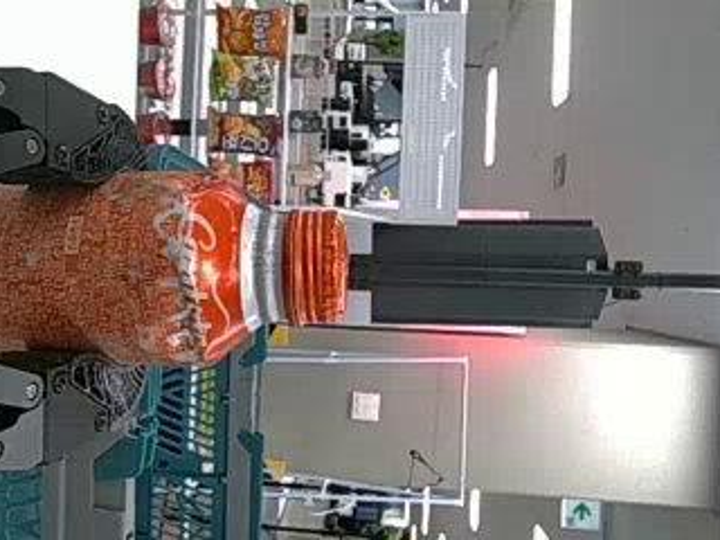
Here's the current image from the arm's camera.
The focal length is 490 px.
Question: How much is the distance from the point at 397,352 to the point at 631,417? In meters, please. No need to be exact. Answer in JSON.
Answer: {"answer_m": 1.0}

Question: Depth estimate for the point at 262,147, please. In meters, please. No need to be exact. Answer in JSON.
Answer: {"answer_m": 1.6}

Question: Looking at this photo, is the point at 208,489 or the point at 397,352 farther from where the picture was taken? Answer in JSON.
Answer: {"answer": "point at 397,352"}

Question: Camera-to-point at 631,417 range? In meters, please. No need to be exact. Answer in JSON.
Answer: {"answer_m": 2.2}

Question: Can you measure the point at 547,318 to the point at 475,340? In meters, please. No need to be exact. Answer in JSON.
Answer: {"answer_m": 0.7}

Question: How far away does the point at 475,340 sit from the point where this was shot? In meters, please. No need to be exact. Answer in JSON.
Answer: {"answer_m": 2.3}

